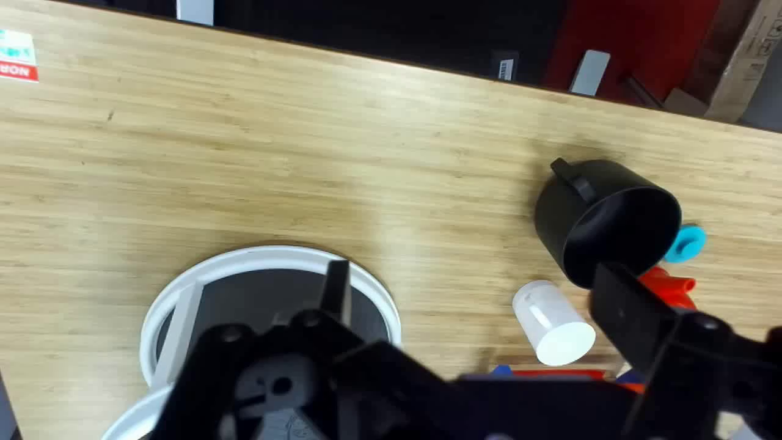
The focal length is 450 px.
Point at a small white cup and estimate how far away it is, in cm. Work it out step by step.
Pixel: (560, 335)
Opposite edges: (529, 341), (571, 304)
Apparent size = √((571 − 529)² + (341 − 304)²) = 56 px
True size ≈ 6.7 cm
Depth = focal length × true size / apparent size = 450 × 6.7 / 56 = 53.8 cm
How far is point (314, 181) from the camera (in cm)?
46.2
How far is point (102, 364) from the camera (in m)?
0.536
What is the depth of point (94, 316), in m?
0.499
